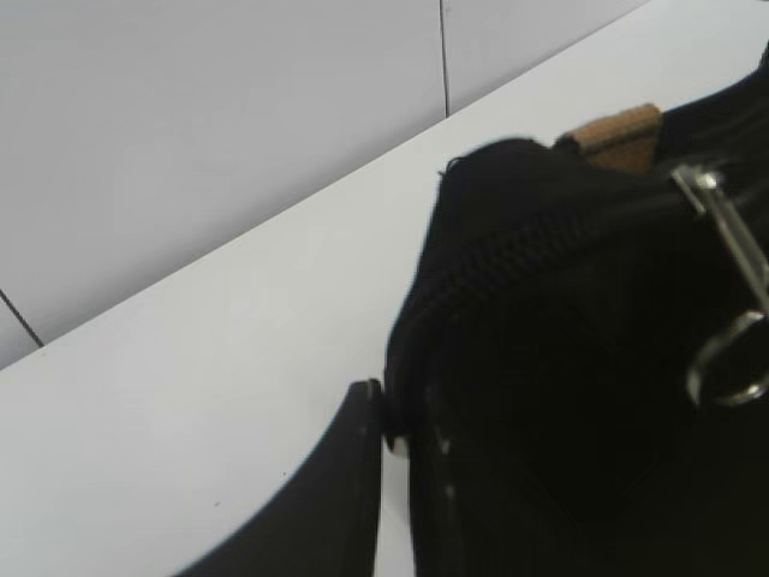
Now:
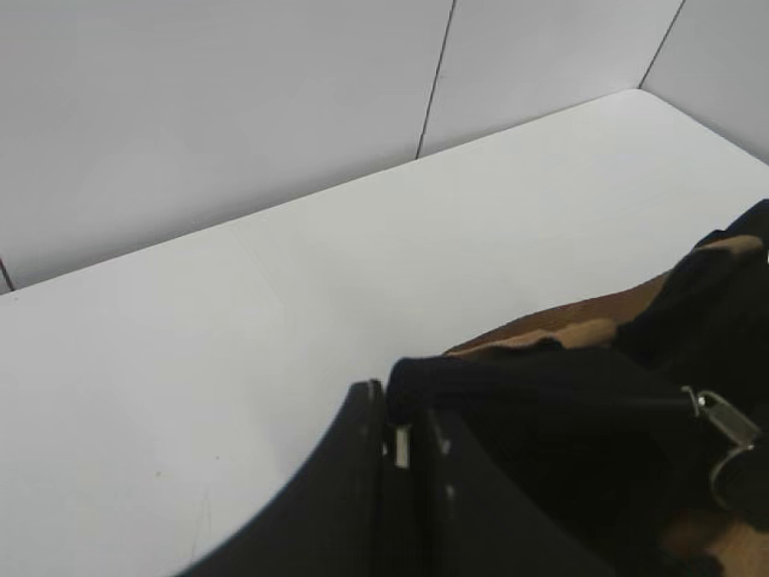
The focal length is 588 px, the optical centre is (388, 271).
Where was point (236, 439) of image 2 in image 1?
[274, 479]
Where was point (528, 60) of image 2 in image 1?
out of view
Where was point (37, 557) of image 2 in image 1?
out of view
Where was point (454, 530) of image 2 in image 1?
on the gripper
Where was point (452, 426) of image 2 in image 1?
on the gripper
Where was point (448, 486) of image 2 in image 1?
on the gripper
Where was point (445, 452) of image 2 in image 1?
on the gripper
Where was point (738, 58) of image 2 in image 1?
out of view
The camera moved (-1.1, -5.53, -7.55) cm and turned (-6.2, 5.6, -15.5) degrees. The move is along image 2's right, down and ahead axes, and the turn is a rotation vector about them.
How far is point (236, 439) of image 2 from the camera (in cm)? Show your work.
Match in image 1: (274, 479)
Lens distortion: small
With the camera's turn undone = (274, 479) rotated by (6.2, -5.6, 15.5) degrees = (174, 370)
Parallax in y = 370 - 439 = -69 px
Pixels from centre = 370 - 271 = 99 px
Depth = (focal length * move down - pixels from centre * move ahead) / parallax = (588 * (-5.53) - 99 * (-7.55)) / (-69) = (-3251.64 - (-747.45)) / (-69) = -2504.19 / (-69) = 36.3 cm
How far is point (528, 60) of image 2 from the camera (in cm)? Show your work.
Match in image 1: out of view, so can't triangulate
Estimated depth: about 58.4 cm
